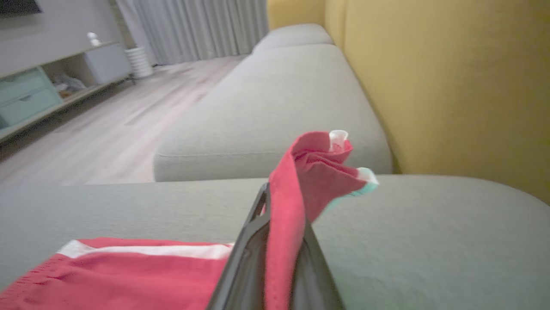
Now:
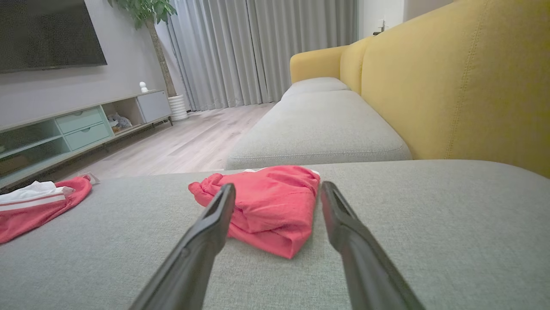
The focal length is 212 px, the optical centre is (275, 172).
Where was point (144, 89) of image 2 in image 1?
[95, 42]
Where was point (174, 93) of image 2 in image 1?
[133, 44]
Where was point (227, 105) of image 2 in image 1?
[198, 57]
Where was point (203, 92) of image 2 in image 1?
[170, 42]
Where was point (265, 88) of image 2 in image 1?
[241, 35]
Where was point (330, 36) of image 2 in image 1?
out of view
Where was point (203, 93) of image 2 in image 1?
[169, 43]
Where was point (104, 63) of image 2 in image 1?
[37, 10]
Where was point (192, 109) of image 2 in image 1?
[159, 63]
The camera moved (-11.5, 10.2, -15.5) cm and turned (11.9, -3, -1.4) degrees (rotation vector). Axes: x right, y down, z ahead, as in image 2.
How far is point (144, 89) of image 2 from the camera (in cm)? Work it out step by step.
Match in image 1: (95, 42)
Lens distortion: too large to triangulate
Depth ≈ 271.6 cm
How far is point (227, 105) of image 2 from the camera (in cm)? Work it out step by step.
Match in image 1: (198, 57)
Lens distortion: small
With the camera's turn undone = (198, 57) rotated by (-11.9, 3, 1.4) degrees = (218, 109)
Shift in x = 218 - 227 = -9 px, too small to triangulate
Depth ≈ 379.2 cm
